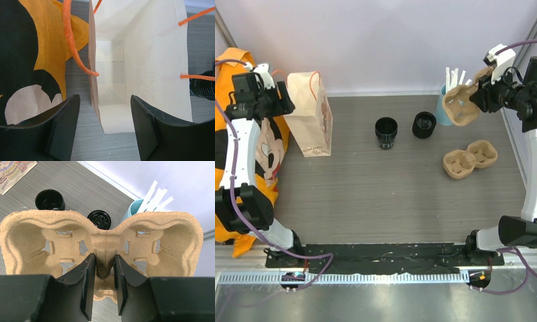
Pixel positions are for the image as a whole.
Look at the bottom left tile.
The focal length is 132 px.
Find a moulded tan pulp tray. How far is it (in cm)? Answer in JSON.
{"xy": [43, 238], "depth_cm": 16.5}
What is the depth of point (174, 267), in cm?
15.5
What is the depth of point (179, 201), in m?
0.542
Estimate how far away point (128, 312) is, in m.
0.071
